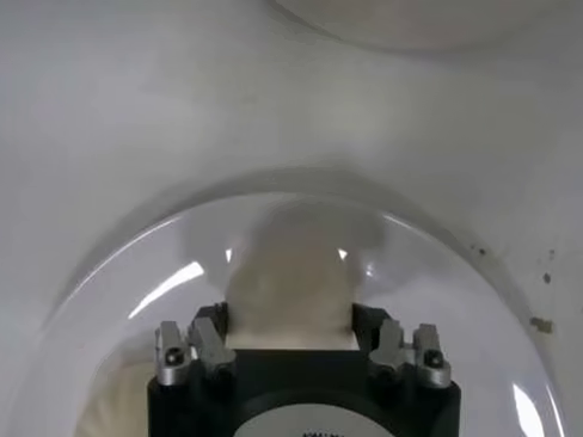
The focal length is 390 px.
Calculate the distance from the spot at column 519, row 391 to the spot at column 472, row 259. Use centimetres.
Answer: 8 centimetres
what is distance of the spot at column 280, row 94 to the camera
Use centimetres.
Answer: 26 centimetres
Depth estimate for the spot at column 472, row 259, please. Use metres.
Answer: 0.26 metres
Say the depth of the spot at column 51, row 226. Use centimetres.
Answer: 25 centimetres
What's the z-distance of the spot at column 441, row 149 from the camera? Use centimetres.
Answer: 27 centimetres
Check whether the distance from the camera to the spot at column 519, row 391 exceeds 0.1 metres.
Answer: yes
